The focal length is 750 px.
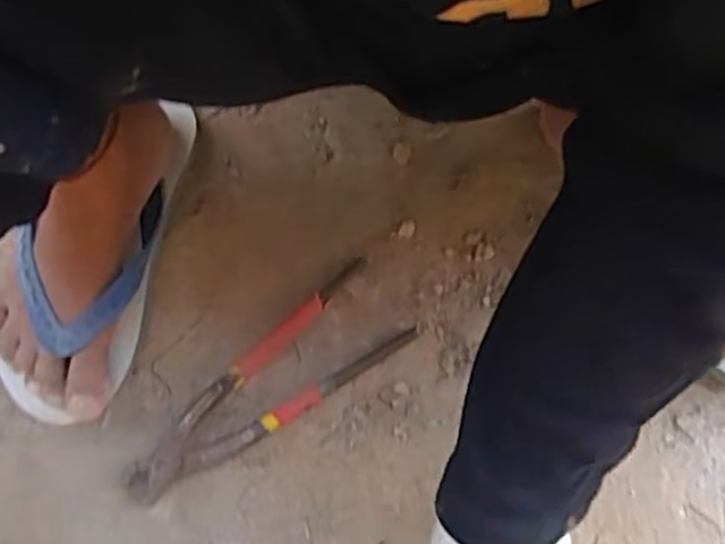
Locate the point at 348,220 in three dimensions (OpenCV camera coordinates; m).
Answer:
(-0.011, -0.038, 0.551)

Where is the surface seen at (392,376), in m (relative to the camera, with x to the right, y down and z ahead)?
(0.021, 0.073, 0.523)

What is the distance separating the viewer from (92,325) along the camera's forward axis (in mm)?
465

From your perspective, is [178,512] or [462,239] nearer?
[178,512]

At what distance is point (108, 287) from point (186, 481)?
5.45 inches

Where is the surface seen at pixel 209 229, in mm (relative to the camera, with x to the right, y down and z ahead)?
(-113, -31, 545)

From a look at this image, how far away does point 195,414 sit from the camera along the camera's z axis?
48.9 cm

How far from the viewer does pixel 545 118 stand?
56.8 cm

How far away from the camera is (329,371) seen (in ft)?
1.717

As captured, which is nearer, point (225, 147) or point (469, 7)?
point (469, 7)

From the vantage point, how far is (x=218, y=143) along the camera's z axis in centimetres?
56.5

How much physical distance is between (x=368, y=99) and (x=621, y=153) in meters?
0.317

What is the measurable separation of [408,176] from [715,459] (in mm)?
284

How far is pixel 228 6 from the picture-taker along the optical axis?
0.319 m

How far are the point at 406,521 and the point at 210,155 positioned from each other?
29.7cm

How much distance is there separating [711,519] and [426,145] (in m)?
0.318

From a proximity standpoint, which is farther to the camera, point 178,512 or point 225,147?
point 225,147

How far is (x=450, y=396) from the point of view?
52.2 cm

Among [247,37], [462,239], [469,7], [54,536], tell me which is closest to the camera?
[469,7]

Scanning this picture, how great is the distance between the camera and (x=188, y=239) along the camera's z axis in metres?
0.541

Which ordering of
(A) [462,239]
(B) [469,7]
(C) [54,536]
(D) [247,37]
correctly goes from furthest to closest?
1. (A) [462,239]
2. (C) [54,536]
3. (D) [247,37]
4. (B) [469,7]

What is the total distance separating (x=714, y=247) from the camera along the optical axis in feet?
0.850

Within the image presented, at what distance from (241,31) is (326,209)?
0.226 metres
